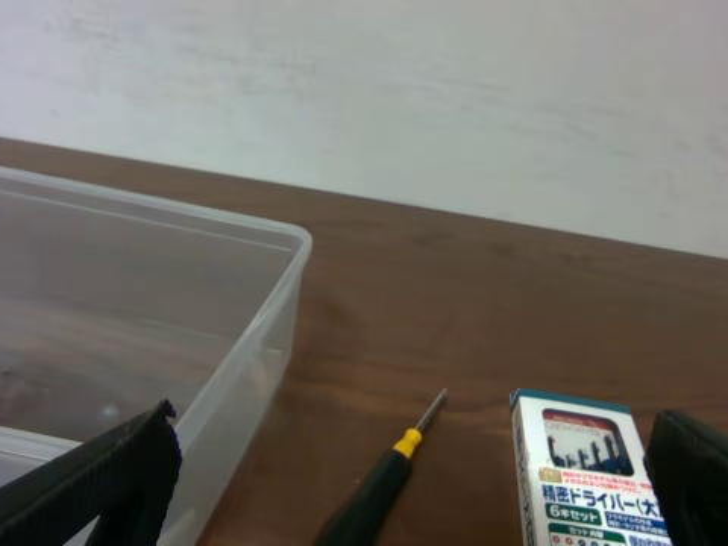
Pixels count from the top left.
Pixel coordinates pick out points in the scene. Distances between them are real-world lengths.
what is distance between the point at <109, 507> and the point at <40, 251>
about 31.9 cm

Less than 50 cm from the camera: is that where the point at <3, 387> is? Yes or no?
yes

Between the point at <534, 345> and the point at <3, 387>, what's the distance?
about 37.0 cm

Please compute the straight-line distance between the point at <607, 260> and the point at <398, 178>.
about 26.4 cm

How far from the camera would you say the point at <534, 345> is?
about 40.2 cm

